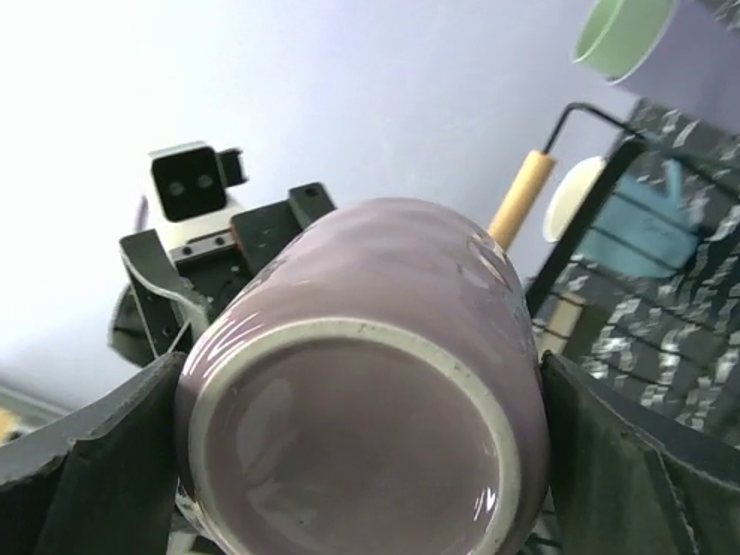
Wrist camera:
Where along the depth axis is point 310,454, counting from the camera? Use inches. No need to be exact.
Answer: It's about 5 inches away.
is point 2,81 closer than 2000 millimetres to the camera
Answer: Yes
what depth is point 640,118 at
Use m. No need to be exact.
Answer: Depth: 0.71 metres.
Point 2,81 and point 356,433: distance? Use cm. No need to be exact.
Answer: ~84 centimetres
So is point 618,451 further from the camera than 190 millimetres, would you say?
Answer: No
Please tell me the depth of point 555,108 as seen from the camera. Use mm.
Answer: Maybe 767 millimetres.
